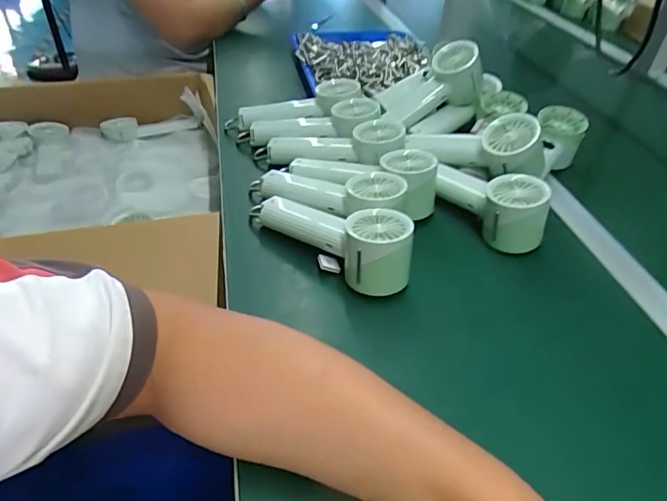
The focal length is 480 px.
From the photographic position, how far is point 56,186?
2.492ft

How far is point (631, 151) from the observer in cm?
109.0

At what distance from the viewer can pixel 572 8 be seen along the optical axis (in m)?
1.257

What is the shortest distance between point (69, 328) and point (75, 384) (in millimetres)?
31

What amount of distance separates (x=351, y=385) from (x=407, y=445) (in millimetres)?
46

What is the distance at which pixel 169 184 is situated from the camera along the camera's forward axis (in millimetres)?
811

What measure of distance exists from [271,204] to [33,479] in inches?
25.33

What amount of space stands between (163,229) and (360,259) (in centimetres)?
26.8

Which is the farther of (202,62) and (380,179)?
(202,62)

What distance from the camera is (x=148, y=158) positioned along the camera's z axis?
895mm

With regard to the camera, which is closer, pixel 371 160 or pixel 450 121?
pixel 371 160

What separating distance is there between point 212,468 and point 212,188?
1.611ft

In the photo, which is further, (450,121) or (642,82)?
(642,82)

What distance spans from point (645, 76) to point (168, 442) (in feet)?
3.730

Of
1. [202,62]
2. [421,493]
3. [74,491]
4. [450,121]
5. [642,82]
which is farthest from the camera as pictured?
[202,62]

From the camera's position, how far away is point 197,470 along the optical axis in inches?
33.89

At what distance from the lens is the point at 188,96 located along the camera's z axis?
87.4 centimetres

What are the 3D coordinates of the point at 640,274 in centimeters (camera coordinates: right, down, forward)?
(30.7, 2.4, 48.5)

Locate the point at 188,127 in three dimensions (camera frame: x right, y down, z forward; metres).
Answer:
(-0.282, -0.238, 0.940)

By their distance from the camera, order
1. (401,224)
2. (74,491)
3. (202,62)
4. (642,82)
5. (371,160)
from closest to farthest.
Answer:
(401,224)
(371,160)
(74,491)
(642,82)
(202,62)

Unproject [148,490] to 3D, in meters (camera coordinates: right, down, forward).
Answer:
(-0.332, 0.430, 0.868)

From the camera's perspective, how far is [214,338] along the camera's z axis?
319 millimetres

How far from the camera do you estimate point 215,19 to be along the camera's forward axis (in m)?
1.004
